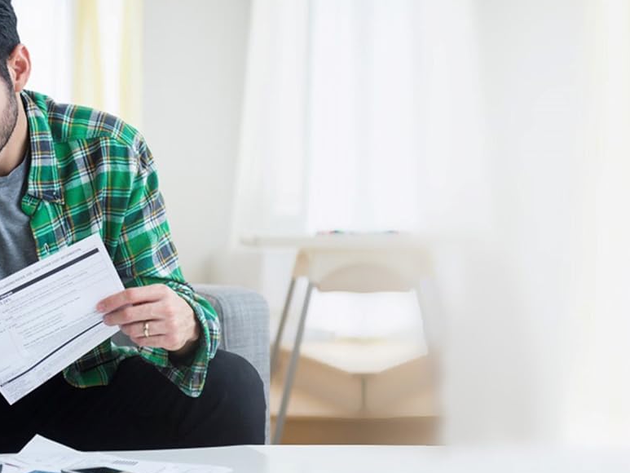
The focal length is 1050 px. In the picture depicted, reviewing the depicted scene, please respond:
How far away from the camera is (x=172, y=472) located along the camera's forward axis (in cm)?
101

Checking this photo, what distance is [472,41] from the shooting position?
311cm

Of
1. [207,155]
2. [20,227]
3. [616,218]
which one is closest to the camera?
[20,227]

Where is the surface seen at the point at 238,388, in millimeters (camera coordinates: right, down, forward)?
(-114, 227, 1573)

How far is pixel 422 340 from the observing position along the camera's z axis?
10.9ft

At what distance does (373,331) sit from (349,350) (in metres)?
0.10

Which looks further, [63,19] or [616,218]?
[63,19]

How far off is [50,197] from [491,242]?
1827 mm

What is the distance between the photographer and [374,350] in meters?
3.40

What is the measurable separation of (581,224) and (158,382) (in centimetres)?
160

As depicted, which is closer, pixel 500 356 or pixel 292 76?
pixel 500 356

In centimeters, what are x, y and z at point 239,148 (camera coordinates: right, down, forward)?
(-29, -34, 411)

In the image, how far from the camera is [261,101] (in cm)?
395

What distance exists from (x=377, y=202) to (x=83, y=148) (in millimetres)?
1978

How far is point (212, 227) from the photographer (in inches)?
164

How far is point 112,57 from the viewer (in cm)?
389

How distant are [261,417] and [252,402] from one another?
1.5 inches

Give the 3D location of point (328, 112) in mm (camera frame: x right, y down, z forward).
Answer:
(48, -430, 3644)

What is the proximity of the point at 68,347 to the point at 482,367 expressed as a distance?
6.74 ft

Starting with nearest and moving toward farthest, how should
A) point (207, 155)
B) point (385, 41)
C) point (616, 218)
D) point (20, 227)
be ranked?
point (20, 227) → point (616, 218) → point (385, 41) → point (207, 155)

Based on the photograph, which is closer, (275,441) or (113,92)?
(275,441)

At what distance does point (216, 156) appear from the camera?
416cm

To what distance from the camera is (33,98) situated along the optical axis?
1606mm
